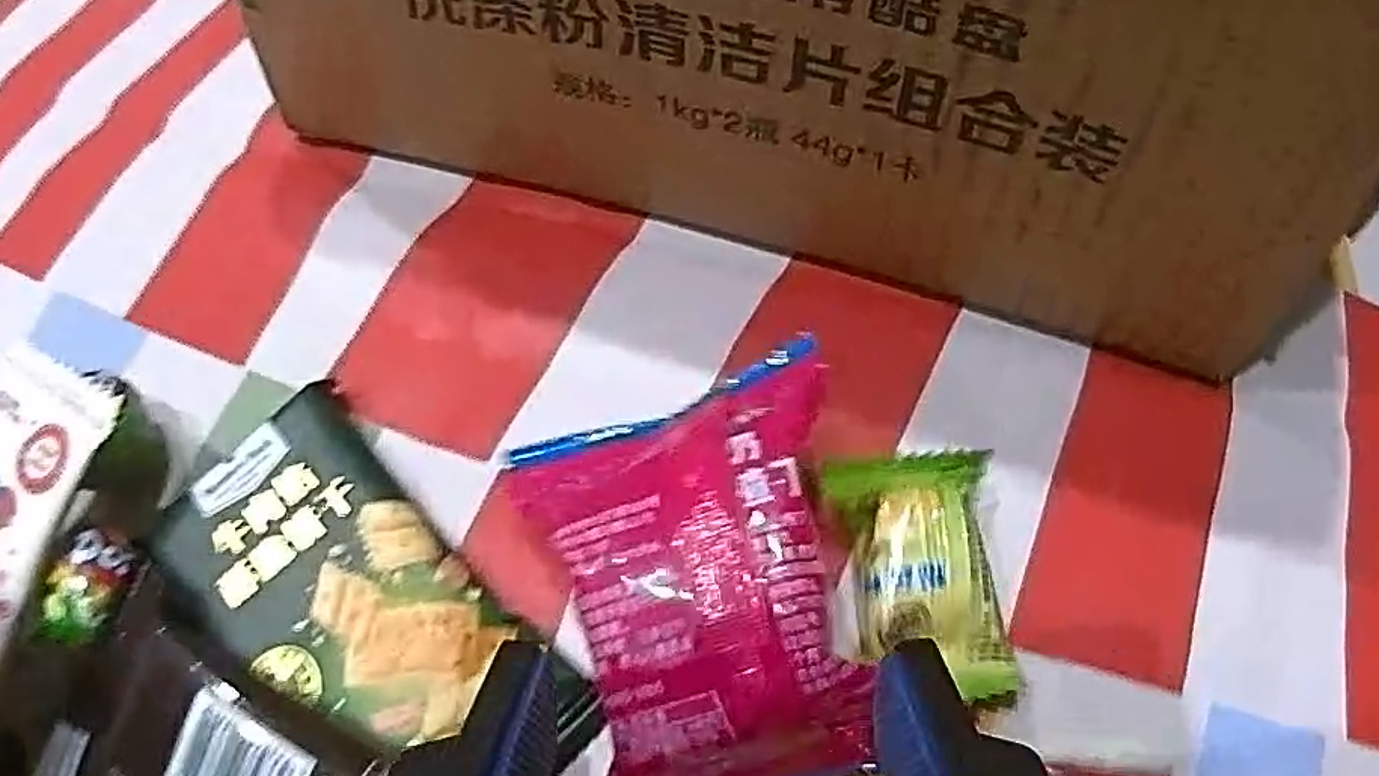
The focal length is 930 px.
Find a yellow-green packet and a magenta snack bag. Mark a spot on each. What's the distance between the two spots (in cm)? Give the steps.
Yellow-green packet: at (924, 576), depth ≈ 14.8 cm
Magenta snack bag: at (681, 529), depth ≈ 13.2 cm
Gap across the image ≈ 4.0 cm
Depth gap = 14.8 − 13.2 = 1.6 cm
Straight-line distance = √(gap across the image² + depth gap²) = √(4.0² + 1.6²) = 4.3 cm
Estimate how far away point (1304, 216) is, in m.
0.133
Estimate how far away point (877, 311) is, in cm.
19.0
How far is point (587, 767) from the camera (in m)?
0.145
